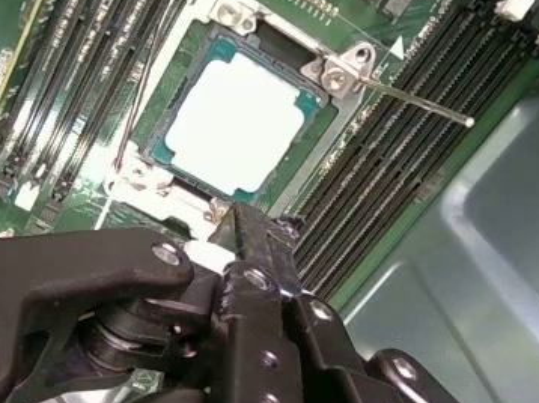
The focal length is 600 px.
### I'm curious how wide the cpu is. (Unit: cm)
Somewhere near 4.3 centimetres.

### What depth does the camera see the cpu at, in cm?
About 22.5 centimetres from the camera.

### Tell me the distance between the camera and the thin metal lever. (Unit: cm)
Approximately 22.1 centimetres.

